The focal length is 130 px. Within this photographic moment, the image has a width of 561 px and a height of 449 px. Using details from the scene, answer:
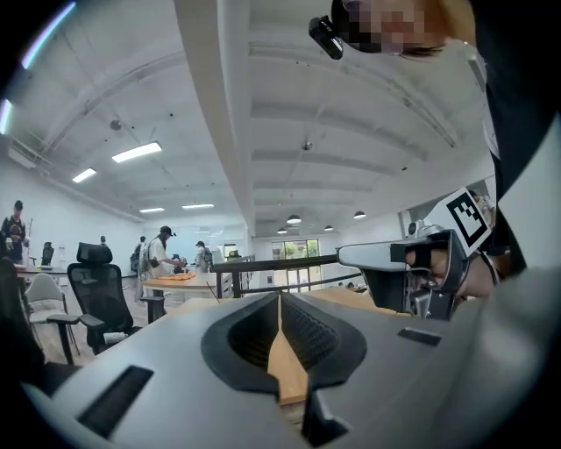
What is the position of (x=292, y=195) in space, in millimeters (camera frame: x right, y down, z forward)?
(523, -1388, 6001)

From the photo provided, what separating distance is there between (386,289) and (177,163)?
4968 mm

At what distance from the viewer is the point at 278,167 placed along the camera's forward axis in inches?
167.59

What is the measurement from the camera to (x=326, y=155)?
12.413 feet

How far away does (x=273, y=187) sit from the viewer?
5.20m

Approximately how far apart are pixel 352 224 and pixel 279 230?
4191 millimetres

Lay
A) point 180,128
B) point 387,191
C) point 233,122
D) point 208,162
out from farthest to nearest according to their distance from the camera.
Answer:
point 387,191 → point 208,162 → point 180,128 → point 233,122

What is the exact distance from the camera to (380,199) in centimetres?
567.8

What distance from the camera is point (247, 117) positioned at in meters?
2.13

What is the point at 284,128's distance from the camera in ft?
8.96

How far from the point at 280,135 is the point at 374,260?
3.63 meters

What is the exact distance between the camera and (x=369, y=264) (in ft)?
0.45

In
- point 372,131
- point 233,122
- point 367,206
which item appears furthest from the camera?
point 367,206

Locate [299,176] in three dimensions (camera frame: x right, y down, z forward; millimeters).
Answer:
(704, -1862, 4878)

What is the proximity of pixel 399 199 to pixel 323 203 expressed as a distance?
12.207ft

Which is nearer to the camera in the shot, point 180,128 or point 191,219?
point 180,128

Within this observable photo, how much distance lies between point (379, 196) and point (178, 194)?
9603mm

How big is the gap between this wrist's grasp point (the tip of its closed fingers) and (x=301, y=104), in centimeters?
317.2

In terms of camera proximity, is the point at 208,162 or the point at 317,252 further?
the point at 317,252

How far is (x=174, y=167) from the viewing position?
133.92 inches

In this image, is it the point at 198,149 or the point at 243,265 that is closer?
the point at 243,265

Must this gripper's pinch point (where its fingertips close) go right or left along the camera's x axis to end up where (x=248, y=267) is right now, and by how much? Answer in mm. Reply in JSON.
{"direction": "left", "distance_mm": 282}

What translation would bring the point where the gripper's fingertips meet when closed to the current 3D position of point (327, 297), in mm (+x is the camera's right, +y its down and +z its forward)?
(335, 484, 766)

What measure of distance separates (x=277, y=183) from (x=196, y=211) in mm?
4109

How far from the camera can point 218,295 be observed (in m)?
1.00

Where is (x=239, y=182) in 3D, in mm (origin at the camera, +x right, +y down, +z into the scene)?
(-681, -699, 2075)

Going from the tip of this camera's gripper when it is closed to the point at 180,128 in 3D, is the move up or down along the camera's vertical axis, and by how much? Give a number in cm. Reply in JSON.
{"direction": "up", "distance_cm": 223.4}
